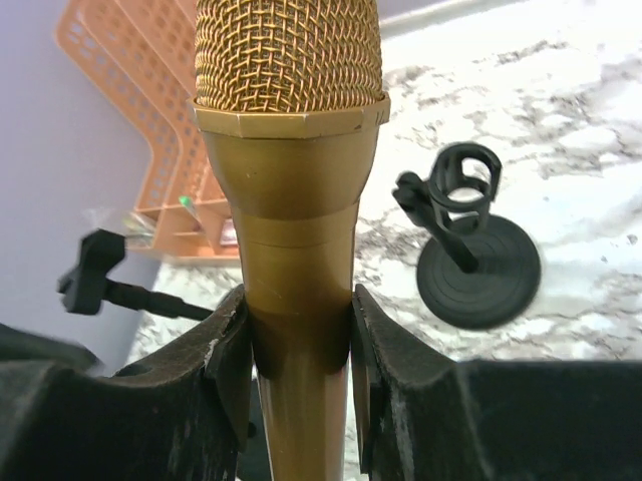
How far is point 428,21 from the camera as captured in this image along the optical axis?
0.526 meters

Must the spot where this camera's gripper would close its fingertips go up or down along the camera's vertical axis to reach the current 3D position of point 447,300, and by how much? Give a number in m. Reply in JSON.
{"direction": "down", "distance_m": 0.034}

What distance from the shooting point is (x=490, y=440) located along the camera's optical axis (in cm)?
3.0

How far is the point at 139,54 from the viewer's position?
0.547 metres

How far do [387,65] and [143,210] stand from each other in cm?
42.0

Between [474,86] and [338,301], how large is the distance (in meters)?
0.424

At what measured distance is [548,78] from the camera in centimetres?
40.1

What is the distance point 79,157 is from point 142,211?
14.1 centimetres

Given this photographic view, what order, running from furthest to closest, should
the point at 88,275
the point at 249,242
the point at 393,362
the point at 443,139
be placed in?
the point at 443,139, the point at 88,275, the point at 249,242, the point at 393,362

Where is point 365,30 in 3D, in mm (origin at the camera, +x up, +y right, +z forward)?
(45, 9, 82)

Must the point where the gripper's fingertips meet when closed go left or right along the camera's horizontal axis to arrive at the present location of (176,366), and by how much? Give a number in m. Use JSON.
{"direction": "left", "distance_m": 0.023}

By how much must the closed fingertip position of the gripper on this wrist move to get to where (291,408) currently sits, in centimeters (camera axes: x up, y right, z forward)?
(-3.4, -0.5, -2.2)

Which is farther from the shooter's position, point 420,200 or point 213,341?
point 420,200

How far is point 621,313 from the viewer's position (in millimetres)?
302

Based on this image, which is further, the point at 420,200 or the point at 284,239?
the point at 420,200

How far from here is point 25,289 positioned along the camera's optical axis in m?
0.576

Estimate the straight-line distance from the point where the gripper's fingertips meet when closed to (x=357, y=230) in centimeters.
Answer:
32.8

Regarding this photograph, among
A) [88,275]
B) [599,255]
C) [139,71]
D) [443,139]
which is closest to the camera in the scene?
[599,255]

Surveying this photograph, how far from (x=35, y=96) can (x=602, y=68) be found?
0.719 metres

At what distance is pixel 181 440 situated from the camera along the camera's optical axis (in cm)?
5.8

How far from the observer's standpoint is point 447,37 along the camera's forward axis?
1.629 feet

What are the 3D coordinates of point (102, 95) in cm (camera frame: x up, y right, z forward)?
(24.4, -36.5, 64.1)

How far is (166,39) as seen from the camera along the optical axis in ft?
1.607

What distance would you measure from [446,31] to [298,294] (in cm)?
51.6

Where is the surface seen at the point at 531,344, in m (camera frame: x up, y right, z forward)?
(-0.085, 0.175, 0.330)

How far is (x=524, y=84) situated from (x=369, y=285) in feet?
0.888

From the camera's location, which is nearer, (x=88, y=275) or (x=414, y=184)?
(x=414, y=184)
